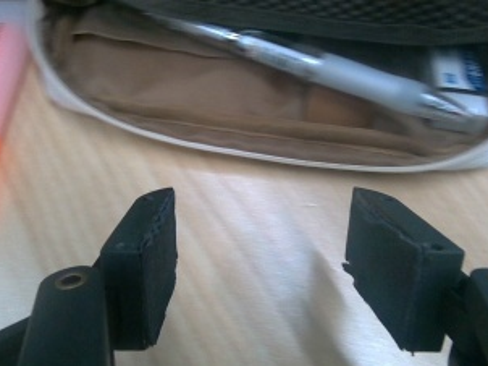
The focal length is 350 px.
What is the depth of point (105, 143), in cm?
15.2
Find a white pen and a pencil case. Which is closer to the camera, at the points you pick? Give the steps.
White pen: at (404, 94), depth ≈ 13.4 cm
Pencil case: at (128, 72), depth ≈ 16.1 cm
Compare the depths: 13.4 < 16.1
Closer to the camera: white pen
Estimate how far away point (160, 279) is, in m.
0.08
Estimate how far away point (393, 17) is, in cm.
13.5
